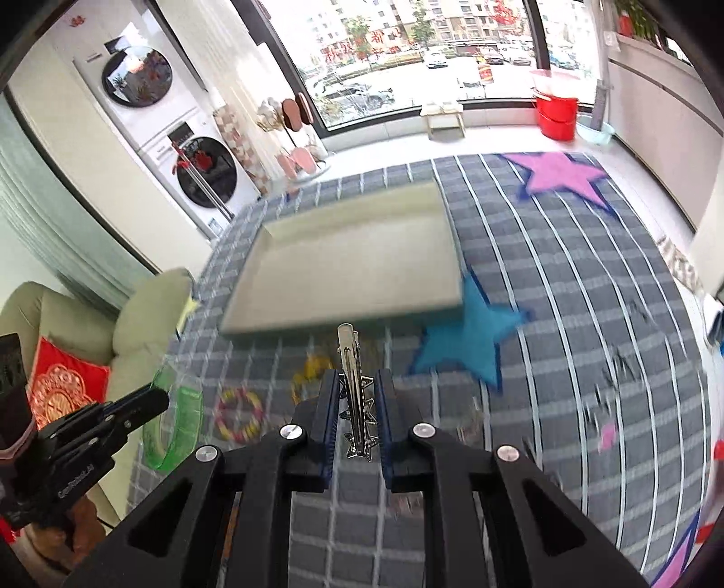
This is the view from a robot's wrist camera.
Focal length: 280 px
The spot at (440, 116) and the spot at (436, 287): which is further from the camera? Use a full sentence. Of the spot at (440, 116) and the spot at (436, 287), the more remote from the camera is the spot at (440, 116).
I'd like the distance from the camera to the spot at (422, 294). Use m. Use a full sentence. The z-distance from the camera to the spot at (422, 294) is 0.29 m.
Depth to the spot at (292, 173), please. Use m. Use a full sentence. The camera is separated from the spot at (292, 173) by 1.78 m.
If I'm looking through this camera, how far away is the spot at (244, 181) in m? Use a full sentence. Looking through the camera, the spot at (244, 181) is about 1.72 m away.
